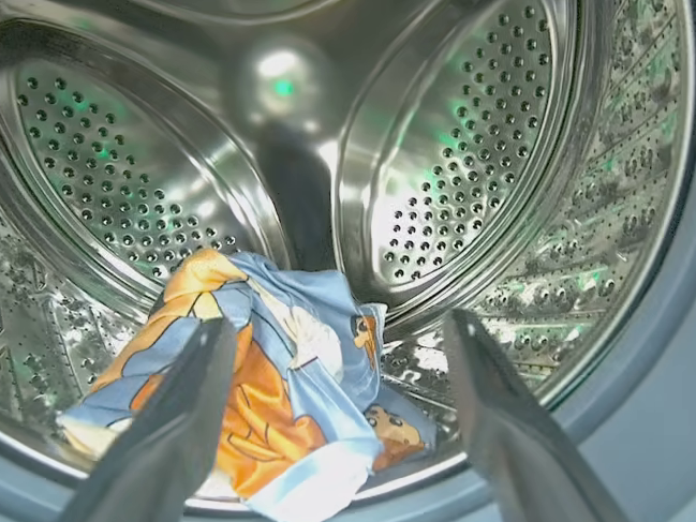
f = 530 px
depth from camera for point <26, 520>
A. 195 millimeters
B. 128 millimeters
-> A. 195 millimeters
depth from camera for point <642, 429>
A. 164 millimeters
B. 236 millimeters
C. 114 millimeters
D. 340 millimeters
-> A. 164 millimeters
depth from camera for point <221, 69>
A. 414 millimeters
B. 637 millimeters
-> A. 414 millimeters
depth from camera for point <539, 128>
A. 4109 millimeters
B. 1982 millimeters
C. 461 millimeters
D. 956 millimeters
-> C. 461 millimeters
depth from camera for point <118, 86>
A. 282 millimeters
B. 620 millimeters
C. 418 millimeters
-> C. 418 millimeters
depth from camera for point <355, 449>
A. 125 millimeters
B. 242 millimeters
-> B. 242 millimeters
